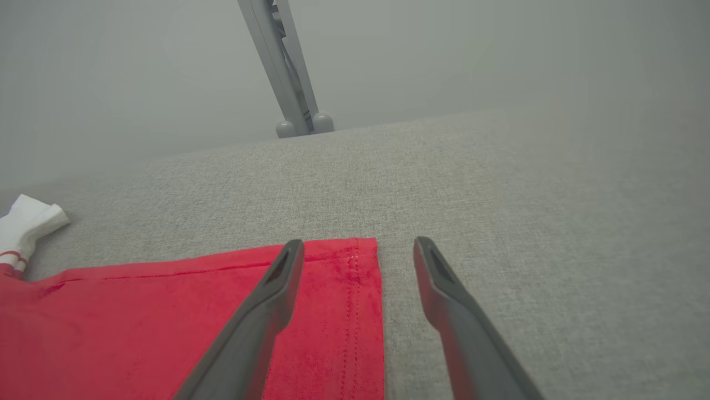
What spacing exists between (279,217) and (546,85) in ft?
1.692

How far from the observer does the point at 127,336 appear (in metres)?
0.136

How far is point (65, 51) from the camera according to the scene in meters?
0.439

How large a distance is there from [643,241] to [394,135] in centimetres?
17.3

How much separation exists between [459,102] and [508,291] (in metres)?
0.455

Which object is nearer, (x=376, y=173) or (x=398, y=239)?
(x=398, y=239)

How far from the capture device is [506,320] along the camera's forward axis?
0.119 meters

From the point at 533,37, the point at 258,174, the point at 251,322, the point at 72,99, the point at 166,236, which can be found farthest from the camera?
the point at 72,99

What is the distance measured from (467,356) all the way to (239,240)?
0.152m

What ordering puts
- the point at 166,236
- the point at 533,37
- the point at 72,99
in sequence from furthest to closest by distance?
the point at 72,99 → the point at 533,37 → the point at 166,236

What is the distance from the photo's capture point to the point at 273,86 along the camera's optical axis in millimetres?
486

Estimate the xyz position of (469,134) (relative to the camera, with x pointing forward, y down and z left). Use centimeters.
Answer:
(21.7, -7.0, -9.1)

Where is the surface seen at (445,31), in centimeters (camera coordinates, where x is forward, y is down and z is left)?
(40.6, -28.9, -13.6)

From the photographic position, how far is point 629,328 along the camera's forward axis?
10.9 cm

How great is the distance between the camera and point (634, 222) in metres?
0.139

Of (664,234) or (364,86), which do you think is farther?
(364,86)

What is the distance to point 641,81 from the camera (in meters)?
0.431

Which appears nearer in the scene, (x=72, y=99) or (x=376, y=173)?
(x=376, y=173)

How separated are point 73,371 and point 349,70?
489mm

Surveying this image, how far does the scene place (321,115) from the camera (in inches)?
20.71

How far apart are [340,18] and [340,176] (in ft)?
1.109

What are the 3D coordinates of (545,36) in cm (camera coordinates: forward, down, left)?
(39.9, -28.1, -28.6)

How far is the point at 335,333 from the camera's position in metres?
0.121
